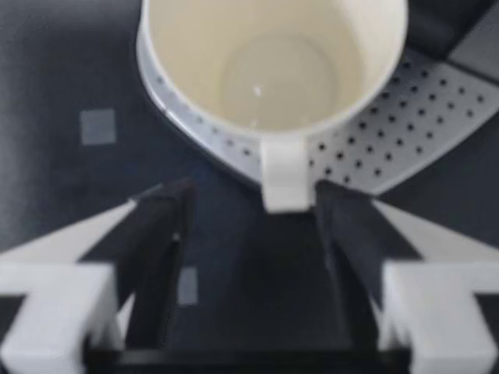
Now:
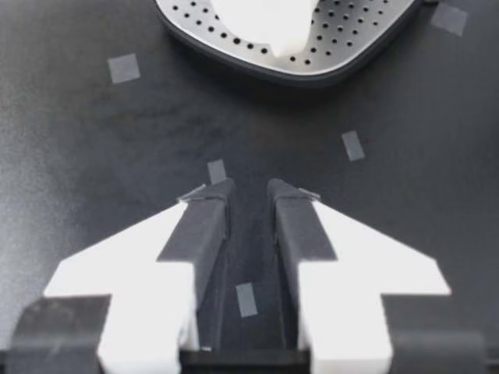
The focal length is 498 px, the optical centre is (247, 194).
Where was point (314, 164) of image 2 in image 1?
[305, 298]
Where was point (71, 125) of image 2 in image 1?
[25, 188]
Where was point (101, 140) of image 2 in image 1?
[58, 215]
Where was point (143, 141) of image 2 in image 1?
hidden
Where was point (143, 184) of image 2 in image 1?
hidden
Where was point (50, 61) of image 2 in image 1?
[12, 100]
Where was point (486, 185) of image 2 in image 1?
out of view
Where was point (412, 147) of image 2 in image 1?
hidden
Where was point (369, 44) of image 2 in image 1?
[404, 178]
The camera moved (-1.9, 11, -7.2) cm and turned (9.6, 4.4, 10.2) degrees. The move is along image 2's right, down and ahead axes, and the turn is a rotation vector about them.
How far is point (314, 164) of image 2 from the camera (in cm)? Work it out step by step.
Same point in image 1: (305, 298)
Lens distortion: small
Without the rotation = (305, 298) rotated by (-9.6, -4.4, -10.2) degrees = (294, 378)
Disparity in y = 378 - 164 = 214 px
Pixels from centre = 378 - 194 = 184 px
Depth = (focal length × move down - pixels from centre × move ahead) / disparity = (498 × 11 - 184 × (-7.2)) / 214 = (5478 - (-1324.8)) / 214 = 6802.8 / 214 = 31.8 cm
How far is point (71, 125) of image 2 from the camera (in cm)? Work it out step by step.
Same point in image 1: (25, 188)
Lens distortion: small
Without the rotation = (25, 188) rotated by (-9.6, -4.4, -10.2) degrees = (-17, 319)
Disparity in y = 319 - 125 = 194 px
Pixels from centre = 319 - 194 = 125 px
Depth = (focal length × move down - pixels from centre × move ahead) / disparity = (498 × 11 - 125 × (-7.2)) / 194 = (5478 - (-900)) / 194 = 6378 / 194 = 32.9 cm
